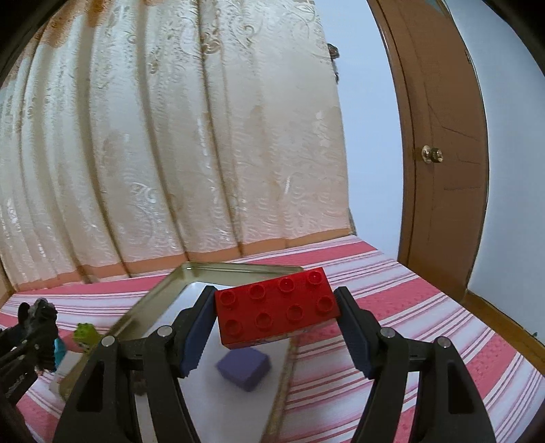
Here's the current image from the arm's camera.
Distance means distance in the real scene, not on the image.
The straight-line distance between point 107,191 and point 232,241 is 28.9 cm.
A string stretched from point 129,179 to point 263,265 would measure 29.5 cm.
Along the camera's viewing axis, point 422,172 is 54.6 cm out.
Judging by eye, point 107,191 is 31.5 cm from the camera.
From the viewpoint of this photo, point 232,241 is 41.2 cm away.
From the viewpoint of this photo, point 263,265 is 29.8 cm away.
